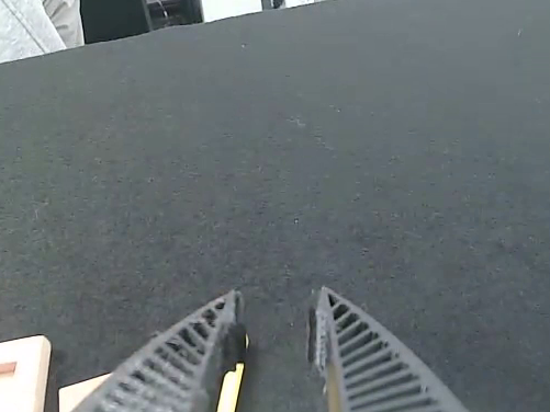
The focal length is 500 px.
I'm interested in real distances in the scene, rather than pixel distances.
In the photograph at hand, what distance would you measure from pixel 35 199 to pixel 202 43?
0.16 m

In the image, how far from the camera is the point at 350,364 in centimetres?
10.1

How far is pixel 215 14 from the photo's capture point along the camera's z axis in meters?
1.08

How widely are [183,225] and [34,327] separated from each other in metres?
0.08

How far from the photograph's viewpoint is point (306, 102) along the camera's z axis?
0.30 m

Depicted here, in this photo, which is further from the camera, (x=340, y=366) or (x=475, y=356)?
(x=475, y=356)

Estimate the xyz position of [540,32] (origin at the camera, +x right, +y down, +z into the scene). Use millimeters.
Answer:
(178, -117, 337)

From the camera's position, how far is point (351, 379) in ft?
0.32

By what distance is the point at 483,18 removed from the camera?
35.2 centimetres

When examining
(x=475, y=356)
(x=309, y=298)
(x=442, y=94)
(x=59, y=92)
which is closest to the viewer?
(x=475, y=356)

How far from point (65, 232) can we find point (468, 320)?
0.19 metres

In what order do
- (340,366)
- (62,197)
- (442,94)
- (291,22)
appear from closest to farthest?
(340,366), (62,197), (442,94), (291,22)

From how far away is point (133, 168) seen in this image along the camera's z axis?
0.28m

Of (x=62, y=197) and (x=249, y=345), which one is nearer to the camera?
(x=249, y=345)

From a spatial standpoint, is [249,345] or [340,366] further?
[249,345]

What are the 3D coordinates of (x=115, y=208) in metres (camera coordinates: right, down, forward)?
(-0.082, 0.001, 0.259)

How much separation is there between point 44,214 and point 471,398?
0.713 feet

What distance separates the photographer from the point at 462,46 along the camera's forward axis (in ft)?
1.09

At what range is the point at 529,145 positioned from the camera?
26.8cm

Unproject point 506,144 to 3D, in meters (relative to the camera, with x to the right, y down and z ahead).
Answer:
(0.125, -0.033, 0.269)

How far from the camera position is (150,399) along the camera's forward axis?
90 mm

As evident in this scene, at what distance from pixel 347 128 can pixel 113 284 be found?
0.15m

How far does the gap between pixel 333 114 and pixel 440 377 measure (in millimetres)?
162
